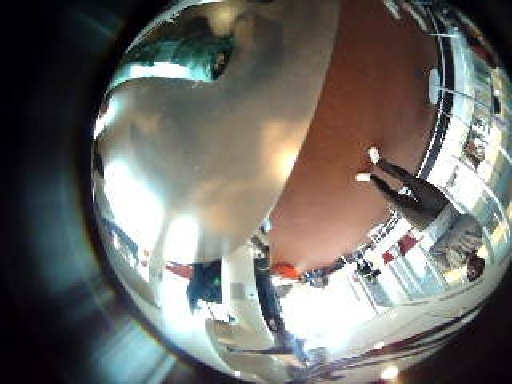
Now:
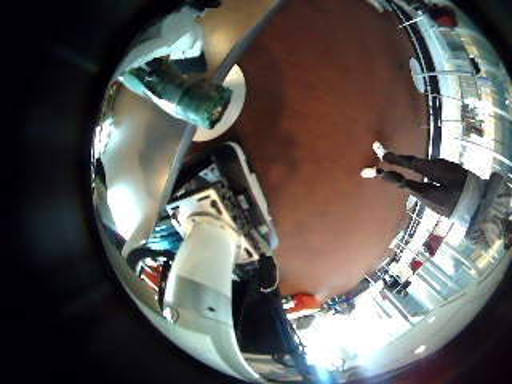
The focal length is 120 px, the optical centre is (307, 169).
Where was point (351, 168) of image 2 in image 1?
[344, 169]
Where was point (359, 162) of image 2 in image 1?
[353, 164]
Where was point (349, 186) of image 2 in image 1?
[340, 183]
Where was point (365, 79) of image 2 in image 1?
[380, 84]
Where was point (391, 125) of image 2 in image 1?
[393, 133]
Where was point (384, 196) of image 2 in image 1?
[371, 193]
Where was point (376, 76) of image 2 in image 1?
[393, 82]
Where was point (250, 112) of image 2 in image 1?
hidden
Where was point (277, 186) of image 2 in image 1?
hidden
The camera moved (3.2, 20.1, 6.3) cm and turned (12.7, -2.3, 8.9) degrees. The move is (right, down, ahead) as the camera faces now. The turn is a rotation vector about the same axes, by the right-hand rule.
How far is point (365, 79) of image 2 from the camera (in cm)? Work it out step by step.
Same point in image 1: (380, 84)
Lens distortion: too large to triangulate
Depth by eye ≈ 90.8 cm
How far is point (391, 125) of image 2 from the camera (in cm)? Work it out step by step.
Same point in image 1: (393, 133)
Lens distortion: too large to triangulate
Depth by eye ≈ 117.3 cm
